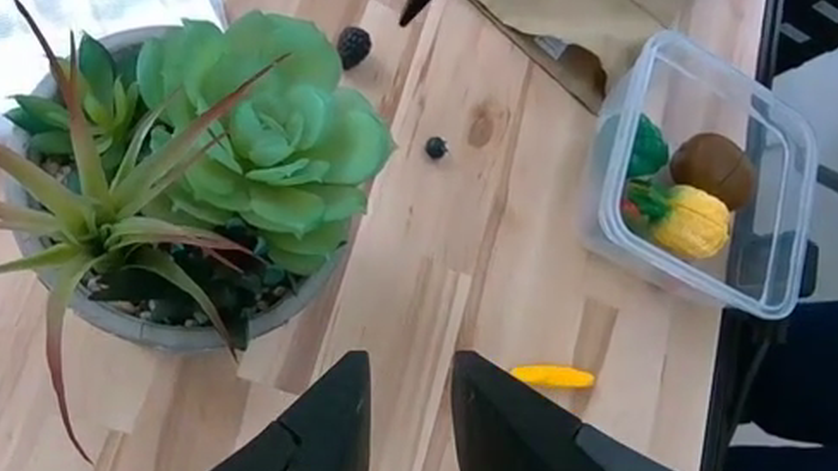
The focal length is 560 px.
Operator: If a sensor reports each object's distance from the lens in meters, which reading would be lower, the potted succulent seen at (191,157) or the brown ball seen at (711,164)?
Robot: the potted succulent
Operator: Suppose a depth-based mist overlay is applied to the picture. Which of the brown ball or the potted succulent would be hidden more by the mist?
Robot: the brown ball
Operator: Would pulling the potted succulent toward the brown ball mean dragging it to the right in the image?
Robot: yes
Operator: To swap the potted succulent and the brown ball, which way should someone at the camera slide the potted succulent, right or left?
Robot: right
